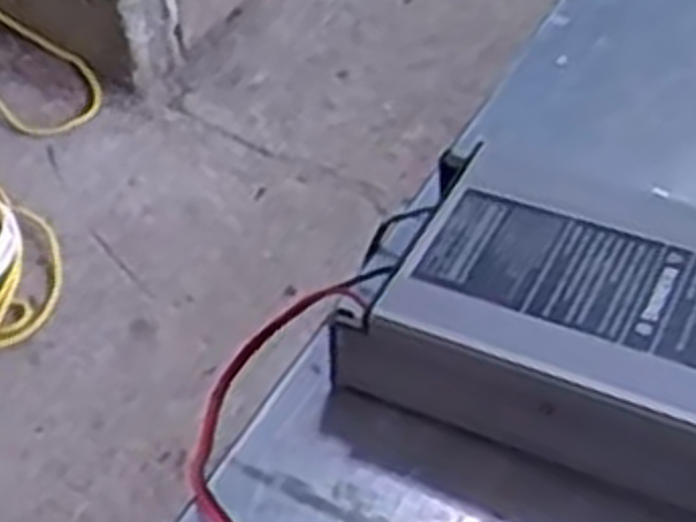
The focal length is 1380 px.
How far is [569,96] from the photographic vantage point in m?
0.680

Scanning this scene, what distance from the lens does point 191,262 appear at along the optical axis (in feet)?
5.448

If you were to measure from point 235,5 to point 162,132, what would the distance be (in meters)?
0.271

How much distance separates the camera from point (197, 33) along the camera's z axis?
1.908 m

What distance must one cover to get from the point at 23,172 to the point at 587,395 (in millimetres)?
1379

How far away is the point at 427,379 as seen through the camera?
50.8cm

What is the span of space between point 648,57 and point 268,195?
107.4cm

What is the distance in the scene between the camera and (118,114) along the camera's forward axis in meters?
1.835

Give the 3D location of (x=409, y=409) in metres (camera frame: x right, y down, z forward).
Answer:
(0.023, 0.056, 0.522)

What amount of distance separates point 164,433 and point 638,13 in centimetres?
88.6

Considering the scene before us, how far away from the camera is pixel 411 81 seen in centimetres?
187.5

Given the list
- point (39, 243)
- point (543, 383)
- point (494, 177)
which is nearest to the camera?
point (543, 383)

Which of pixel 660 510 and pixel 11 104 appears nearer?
pixel 660 510

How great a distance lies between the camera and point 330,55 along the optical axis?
196.9 centimetres

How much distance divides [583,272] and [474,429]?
71 mm

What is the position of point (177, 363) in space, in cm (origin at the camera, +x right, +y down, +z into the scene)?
(-19.1, 11.4, 153.6)

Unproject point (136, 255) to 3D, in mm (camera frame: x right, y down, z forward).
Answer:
(-257, -6, 1669)

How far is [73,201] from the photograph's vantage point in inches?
68.21

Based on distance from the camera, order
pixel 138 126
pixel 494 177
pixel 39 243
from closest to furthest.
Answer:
pixel 494 177, pixel 39 243, pixel 138 126

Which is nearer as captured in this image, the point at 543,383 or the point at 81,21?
the point at 543,383

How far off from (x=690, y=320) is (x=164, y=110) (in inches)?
54.70

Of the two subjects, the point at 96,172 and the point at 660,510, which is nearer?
the point at 660,510

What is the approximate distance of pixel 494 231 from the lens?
53.5 cm
